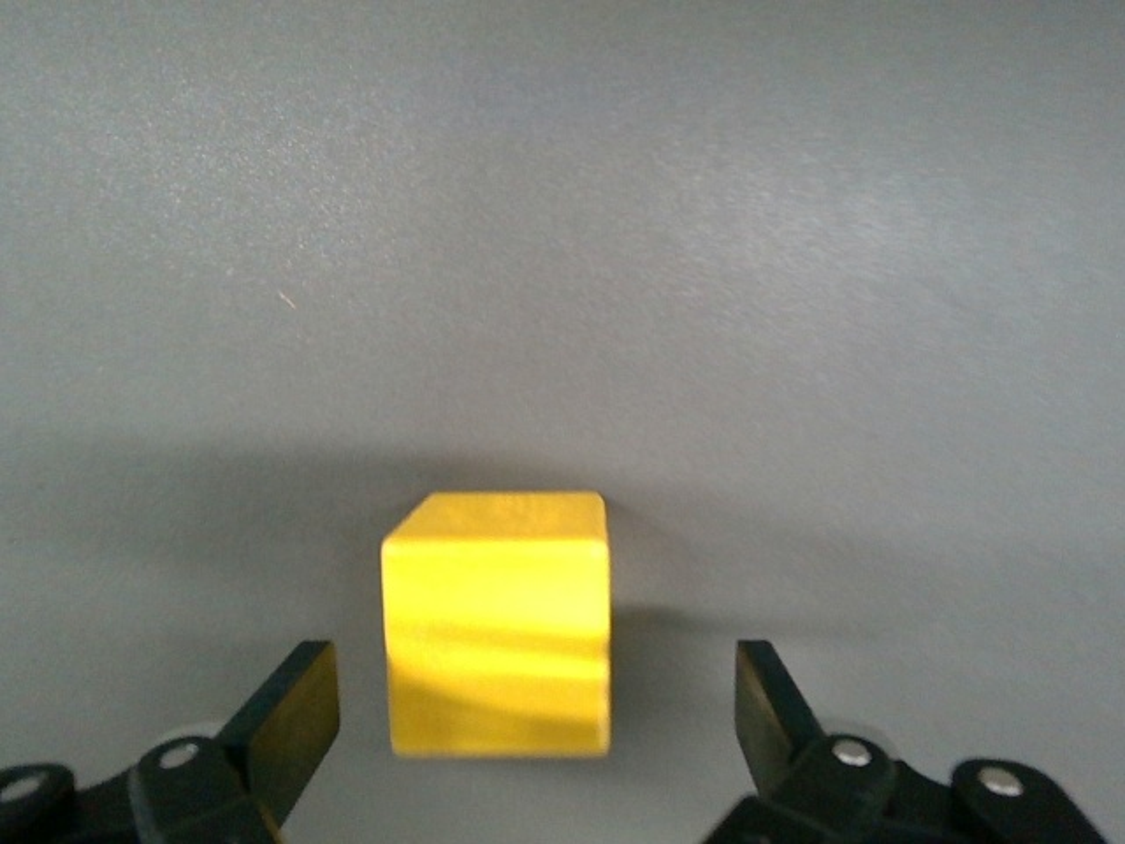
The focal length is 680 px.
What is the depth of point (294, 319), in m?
0.190
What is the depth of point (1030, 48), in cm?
18.6
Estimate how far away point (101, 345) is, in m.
0.191
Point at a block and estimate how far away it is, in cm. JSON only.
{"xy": [494, 575], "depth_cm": 13.8}
